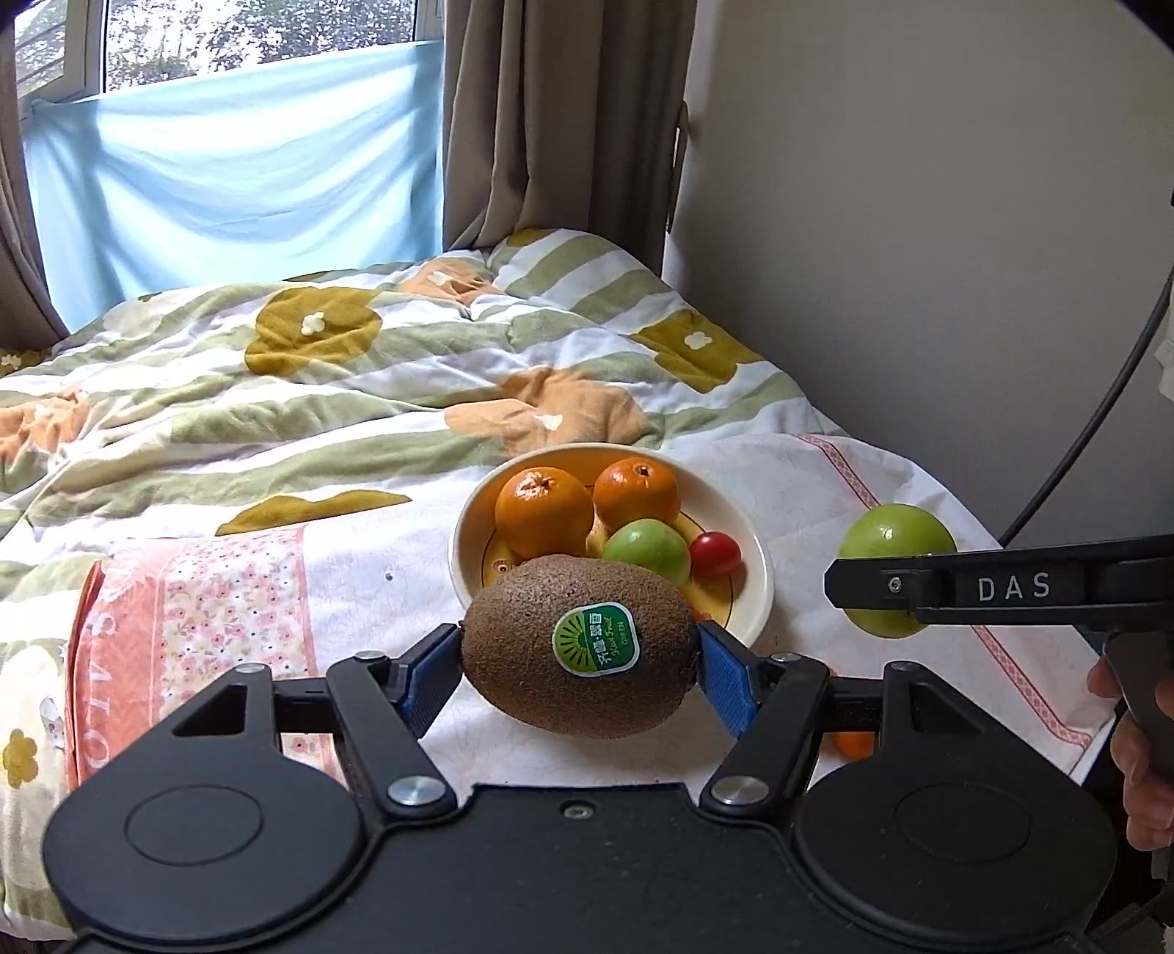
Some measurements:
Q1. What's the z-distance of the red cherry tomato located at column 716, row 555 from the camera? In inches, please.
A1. Close to 13.4in.

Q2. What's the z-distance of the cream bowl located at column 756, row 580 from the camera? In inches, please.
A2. Close to 13.0in.

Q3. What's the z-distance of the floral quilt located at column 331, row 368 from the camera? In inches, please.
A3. Close to 31.0in.

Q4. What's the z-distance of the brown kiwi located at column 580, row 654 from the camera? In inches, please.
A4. Close to 5.0in.

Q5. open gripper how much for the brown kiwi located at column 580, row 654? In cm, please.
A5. I'd put it at 5.9cm.

